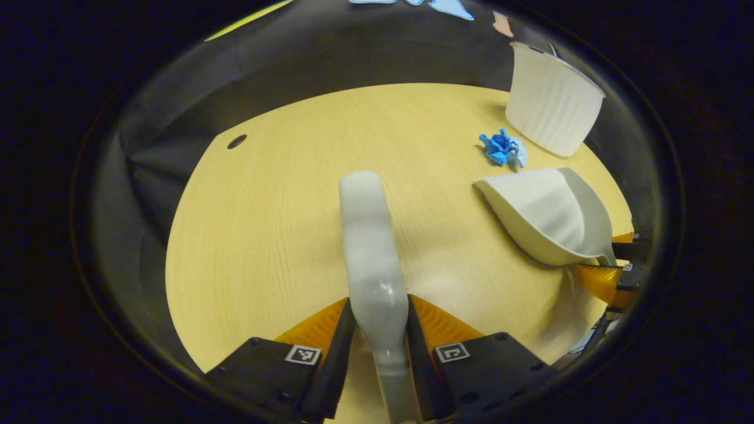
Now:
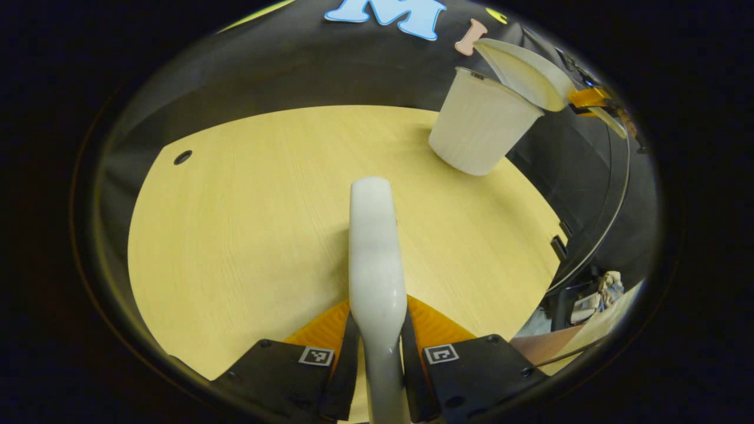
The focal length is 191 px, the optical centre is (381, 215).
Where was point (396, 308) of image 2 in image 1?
on the gripper
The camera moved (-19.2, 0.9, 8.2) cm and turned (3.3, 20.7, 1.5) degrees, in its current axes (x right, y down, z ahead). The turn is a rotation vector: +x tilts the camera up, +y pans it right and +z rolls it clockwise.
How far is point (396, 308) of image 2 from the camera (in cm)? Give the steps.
Match in image 1: it moves with the camera, so can't triangulate
Estimated depth ≈ 10.9 cm
